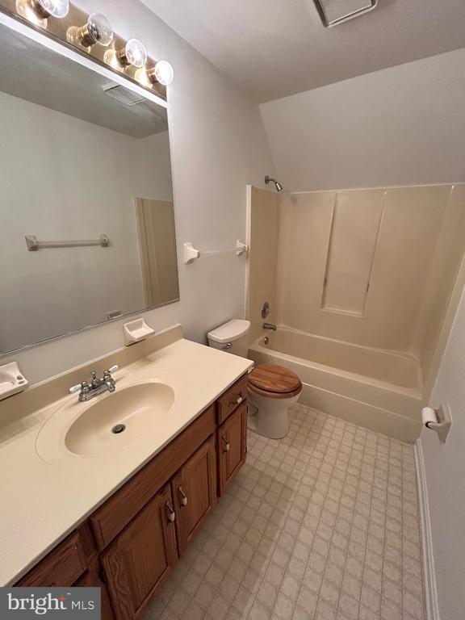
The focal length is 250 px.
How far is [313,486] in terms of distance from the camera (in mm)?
1496

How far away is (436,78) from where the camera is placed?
135 cm

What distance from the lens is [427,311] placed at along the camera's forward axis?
2145mm

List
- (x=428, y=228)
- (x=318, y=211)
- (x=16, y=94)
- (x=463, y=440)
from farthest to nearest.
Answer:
(x=318, y=211) → (x=428, y=228) → (x=463, y=440) → (x=16, y=94)

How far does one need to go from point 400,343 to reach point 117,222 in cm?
248

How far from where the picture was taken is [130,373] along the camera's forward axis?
1.15 meters

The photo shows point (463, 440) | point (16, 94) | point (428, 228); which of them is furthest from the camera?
point (428, 228)

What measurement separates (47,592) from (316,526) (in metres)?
1.23

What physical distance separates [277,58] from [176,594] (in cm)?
258

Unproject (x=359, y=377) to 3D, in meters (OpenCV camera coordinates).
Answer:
(0.98, 0.52, 1.92)

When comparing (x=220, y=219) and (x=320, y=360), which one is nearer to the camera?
(x=220, y=219)

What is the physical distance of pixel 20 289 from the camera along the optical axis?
0.85 metres

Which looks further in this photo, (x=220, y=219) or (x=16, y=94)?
(x=220, y=219)

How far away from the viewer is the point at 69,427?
33.6 inches

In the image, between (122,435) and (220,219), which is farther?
(220,219)

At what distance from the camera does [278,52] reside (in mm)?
1259

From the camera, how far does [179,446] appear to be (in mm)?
888

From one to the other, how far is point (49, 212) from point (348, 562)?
1.94 m

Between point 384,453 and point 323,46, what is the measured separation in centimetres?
240

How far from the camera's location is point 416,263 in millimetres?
2107

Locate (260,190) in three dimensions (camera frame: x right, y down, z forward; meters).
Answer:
(0.23, -0.97, 2.03)

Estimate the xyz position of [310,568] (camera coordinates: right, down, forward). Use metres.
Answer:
(0.36, 1.18, 1.14)

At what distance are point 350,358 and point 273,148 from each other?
205 centimetres
